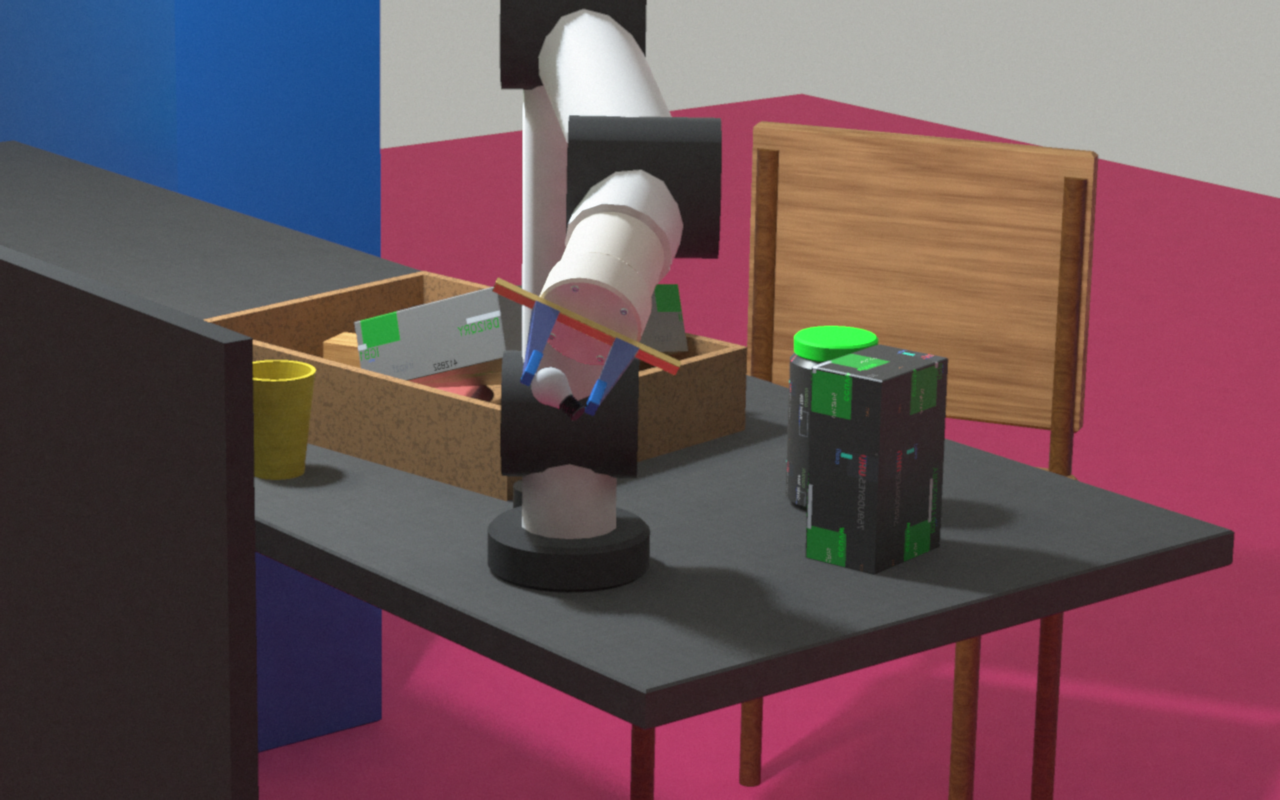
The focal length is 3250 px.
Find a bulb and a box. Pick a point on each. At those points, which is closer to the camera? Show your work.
Bulb: at (556, 392), depth ≈ 199.9 cm
Box: at (876, 458), depth ≈ 244.3 cm
Comparison: 199.9 < 244.3
Closer to the camera: bulb
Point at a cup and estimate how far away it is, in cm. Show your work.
Location: (281, 417)
Edges: (284, 360), (284, 478)
Apparent span = 478 − 360 = 118 px
Actual span ≈ 10.2 cm
Distance = focal length × actual span / apparent span = 3250 × 10.2 / 118 = 280.9 cm
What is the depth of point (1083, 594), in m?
2.49
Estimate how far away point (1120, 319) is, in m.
6.56
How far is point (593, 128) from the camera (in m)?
2.15
